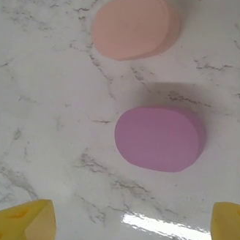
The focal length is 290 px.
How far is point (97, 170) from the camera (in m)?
0.238
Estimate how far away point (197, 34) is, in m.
0.190
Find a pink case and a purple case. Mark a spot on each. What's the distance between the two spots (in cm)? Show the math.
Pink case: pixel (135, 25), depth ~ 18.3 cm
Purple case: pixel (158, 138), depth ~ 18.2 cm
Difference in the image plane ~ 7.3 cm
Depth difference = 18.3 - 18.2 = 0.1 cm
Total distance = sqrt(difference in the image plane**2 + depth difference**2) = sqrt(7.3**2 + 0.1**2) = 7.3 cm
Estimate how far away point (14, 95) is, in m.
0.283
